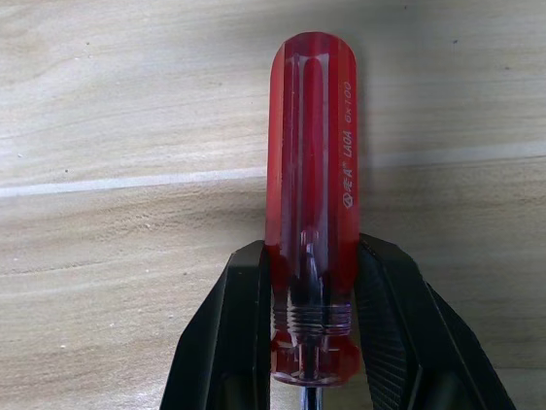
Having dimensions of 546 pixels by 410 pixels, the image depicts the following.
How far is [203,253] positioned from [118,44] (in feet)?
0.268

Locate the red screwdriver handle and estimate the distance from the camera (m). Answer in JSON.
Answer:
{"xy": [311, 205], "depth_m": 0.091}

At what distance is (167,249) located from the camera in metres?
0.117

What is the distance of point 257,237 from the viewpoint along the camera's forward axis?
114mm

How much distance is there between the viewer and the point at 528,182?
4.30 inches

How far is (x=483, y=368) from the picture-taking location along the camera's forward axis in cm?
6.0

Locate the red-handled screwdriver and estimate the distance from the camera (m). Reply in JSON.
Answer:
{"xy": [309, 175], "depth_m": 0.092}

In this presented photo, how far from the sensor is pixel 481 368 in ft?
0.195

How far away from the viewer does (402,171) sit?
11.3cm

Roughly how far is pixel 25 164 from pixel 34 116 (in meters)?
0.018

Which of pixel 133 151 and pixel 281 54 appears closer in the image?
pixel 281 54

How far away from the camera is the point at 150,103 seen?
12.9 cm

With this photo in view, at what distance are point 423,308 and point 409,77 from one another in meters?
0.081

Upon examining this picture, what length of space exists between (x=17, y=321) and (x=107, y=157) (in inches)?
2.29

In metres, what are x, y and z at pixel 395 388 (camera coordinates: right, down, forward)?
(0.021, 0.032, 0.065)

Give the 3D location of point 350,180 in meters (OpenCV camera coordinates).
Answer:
(0.019, -0.006, 0.094)

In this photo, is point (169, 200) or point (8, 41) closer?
point (169, 200)

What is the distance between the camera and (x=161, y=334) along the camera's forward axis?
4.37 inches

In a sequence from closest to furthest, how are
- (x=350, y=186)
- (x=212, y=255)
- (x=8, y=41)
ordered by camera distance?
(x=350, y=186), (x=212, y=255), (x=8, y=41)
